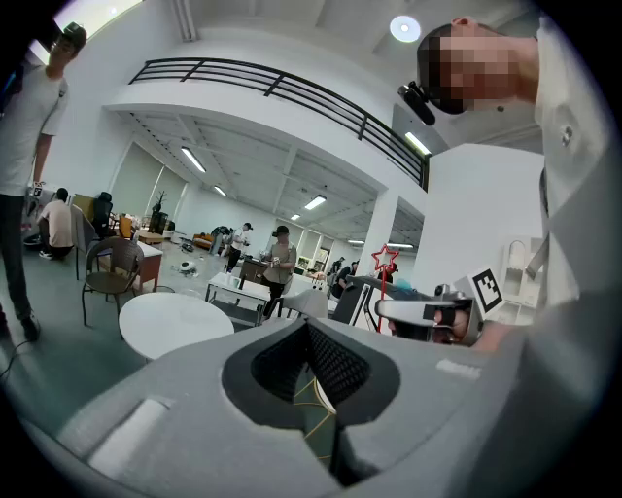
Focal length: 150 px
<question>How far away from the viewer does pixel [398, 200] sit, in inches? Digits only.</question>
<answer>82.2</answer>
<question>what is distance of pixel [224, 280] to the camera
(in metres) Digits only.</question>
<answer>1.562</answer>
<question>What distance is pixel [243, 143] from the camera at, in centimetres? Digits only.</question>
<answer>229.4</answer>
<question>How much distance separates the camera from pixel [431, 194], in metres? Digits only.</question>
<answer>2.098</answer>
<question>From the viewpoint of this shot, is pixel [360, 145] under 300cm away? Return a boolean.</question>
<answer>true</answer>
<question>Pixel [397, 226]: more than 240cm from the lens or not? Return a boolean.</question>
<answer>true</answer>
